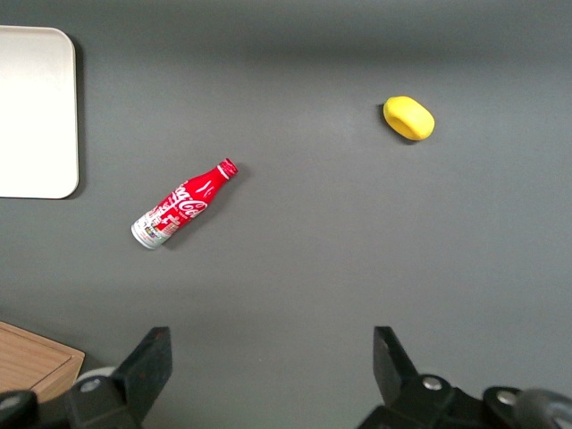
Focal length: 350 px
Quick check: width of the bottle? Tell me briefly.

50 mm wide.

Checking: how far is the bottle from my camera right now? Tell me briefly.

Roughly 522 mm from the viewpoint.

What's the physical length of the bottle? Tell me briefly.

I'd guess 194 mm.

